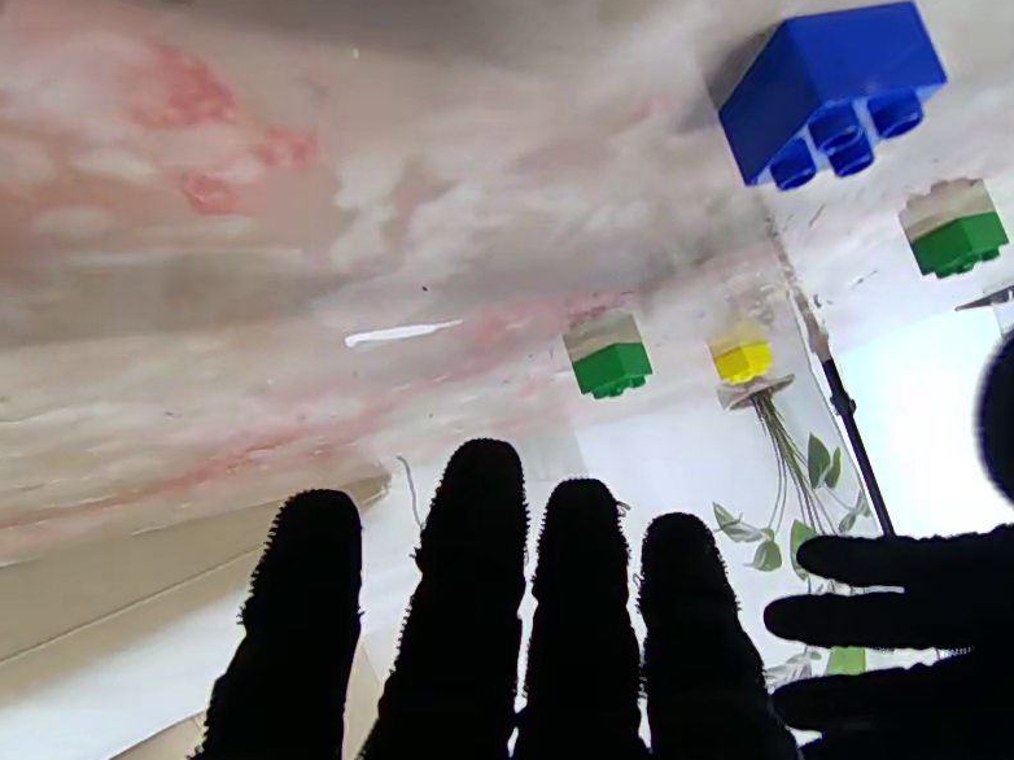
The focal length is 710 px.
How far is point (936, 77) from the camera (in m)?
0.138
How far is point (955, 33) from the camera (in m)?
0.162
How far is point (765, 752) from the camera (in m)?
0.090
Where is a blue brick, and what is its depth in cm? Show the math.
Pixel: (843, 78)
Opposite edges: (814, 16), (850, 174)
Size in pixels = sqrt((850 - 814)^2 + (174 - 16)^2) = 162 px
Physical size: about 3.3 cm
Distance = focal length * physical size / size in pixels = 710 * 3.3 / 162 = 14.5 cm
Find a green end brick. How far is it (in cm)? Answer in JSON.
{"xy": [965, 243], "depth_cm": 34.2}
